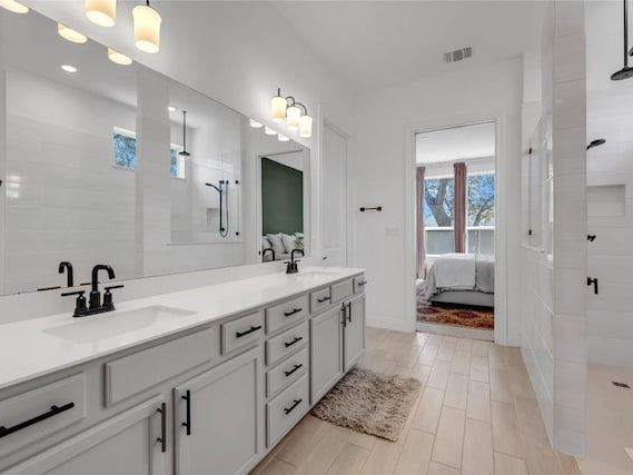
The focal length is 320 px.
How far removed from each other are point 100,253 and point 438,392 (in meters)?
2.28

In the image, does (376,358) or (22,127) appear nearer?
(22,127)

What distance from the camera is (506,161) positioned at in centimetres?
328

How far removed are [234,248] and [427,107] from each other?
9.29 feet

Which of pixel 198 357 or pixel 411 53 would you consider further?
pixel 411 53

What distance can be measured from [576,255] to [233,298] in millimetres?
1771

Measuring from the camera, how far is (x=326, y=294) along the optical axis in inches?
82.2

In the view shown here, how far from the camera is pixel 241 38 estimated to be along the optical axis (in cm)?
220

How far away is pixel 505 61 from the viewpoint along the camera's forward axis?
3301 mm

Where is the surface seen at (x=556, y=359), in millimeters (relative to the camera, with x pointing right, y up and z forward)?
(1261, -643, 1703)

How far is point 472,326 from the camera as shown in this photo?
384cm

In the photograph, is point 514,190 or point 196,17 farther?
point 514,190

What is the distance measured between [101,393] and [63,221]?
0.74m

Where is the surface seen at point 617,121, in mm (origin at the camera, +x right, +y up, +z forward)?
(2527, 971, 2727)

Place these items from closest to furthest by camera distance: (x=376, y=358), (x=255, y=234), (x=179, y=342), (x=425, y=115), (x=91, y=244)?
(x=179, y=342) → (x=91, y=244) → (x=255, y=234) → (x=376, y=358) → (x=425, y=115)

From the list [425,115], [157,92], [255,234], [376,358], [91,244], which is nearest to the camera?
[91,244]

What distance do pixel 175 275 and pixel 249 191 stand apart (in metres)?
0.82

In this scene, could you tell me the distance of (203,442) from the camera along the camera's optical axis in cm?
116

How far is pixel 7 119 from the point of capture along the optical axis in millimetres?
1098

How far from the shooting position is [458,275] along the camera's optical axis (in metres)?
4.61

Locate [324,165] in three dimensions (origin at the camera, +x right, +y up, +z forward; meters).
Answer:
(0.08, 0.77, 3.44)

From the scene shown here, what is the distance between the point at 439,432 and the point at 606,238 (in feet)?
7.37

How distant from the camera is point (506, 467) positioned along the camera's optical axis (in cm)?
158
